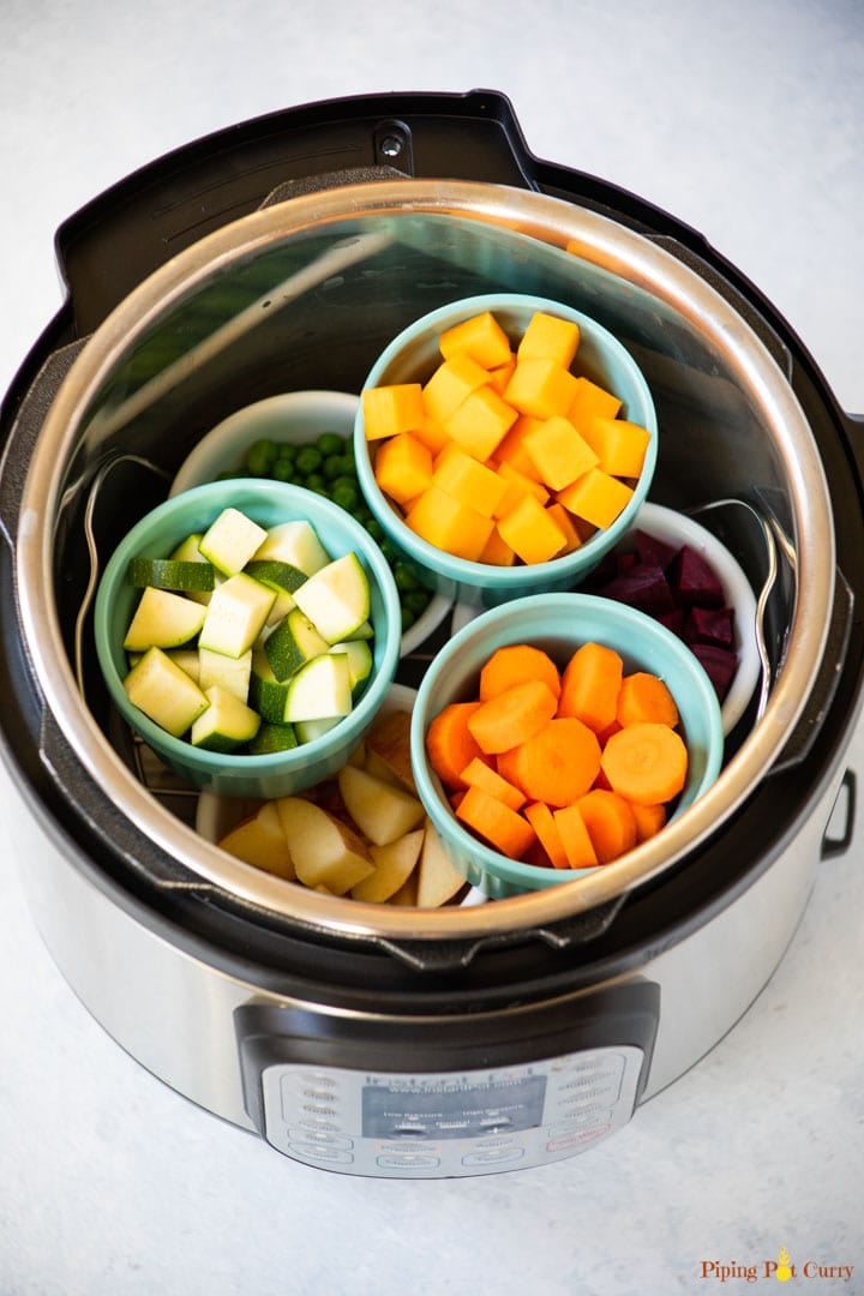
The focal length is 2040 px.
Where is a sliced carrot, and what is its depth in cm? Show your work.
Position in the image: (592, 685)
Edge pixels: (588, 727), (597, 643)
Size in the image = sqrt((597 - 588)**2 + (727 - 643)**2) = 84 px
Real size ~ 2.6 cm
Distance = focal length * real size / size in the image = 2040 * 2.6 / 84 = 63.1 cm
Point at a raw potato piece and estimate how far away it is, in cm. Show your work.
Position in the image: (323, 846)
Edge pixels: (279, 798), (357, 885)
Size in the image = sqrt((357 - 279)**2 + (885 - 798)**2) = 117 px
Real size ~ 3.5 cm
Distance = focal length * real size / size in the image = 2040 * 3.5 / 117 = 61.0 cm
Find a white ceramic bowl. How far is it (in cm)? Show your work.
Position in the image: (732, 592)
Edge pixels: (621, 539), (761, 666)
Size in the image = sqrt((761 - 621)**2 + (666 - 539)**2) = 189 px
Real size ~ 6.1 cm
Distance = focal length * real size / size in the image = 2040 * 6.1 / 189 = 65.8 cm
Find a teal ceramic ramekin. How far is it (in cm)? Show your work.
Position in the image: (265, 515)
Edge pixels: (214, 484), (287, 795)
Size in the image = sqrt((287 - 214)**2 + (795 - 484)**2) = 319 px
Real size ~ 9.9 cm
Distance = focal length * real size / size in the image = 2040 * 9.9 / 319 = 63.3 cm
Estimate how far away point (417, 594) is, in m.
0.67
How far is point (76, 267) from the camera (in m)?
0.62
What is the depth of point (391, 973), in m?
0.54
